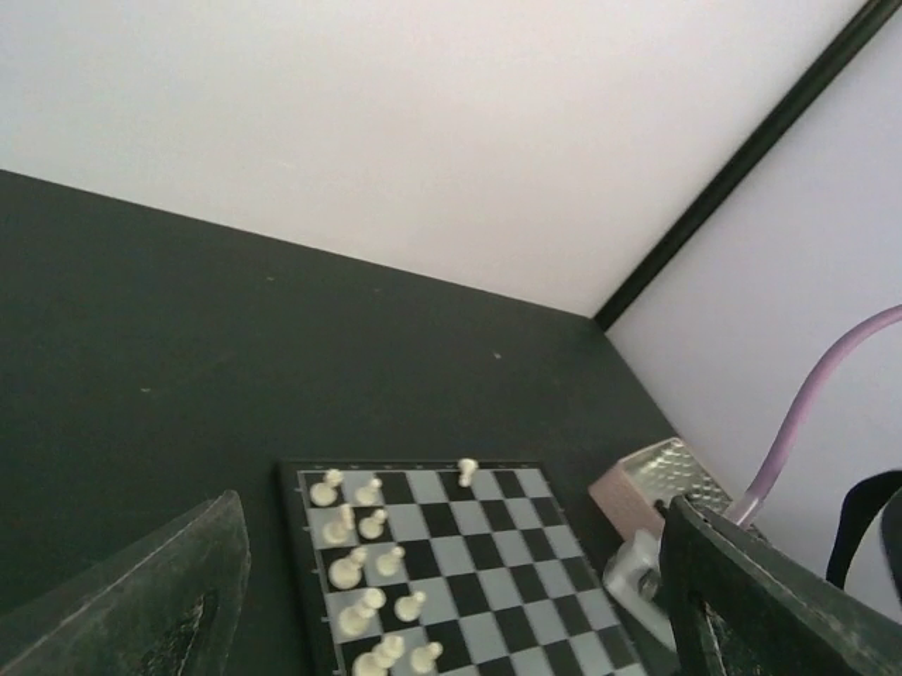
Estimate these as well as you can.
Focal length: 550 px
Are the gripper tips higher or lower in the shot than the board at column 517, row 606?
Higher.

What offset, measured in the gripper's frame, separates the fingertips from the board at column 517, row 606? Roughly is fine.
Right: 5 cm, down: 30 cm and forward: 23 cm.

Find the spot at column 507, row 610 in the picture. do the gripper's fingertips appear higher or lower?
Higher.

